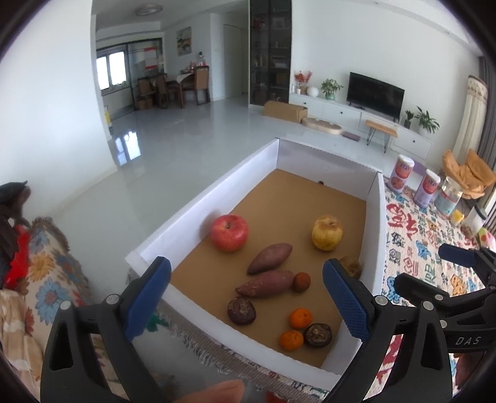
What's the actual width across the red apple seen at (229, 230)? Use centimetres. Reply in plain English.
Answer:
6.4cm or so.
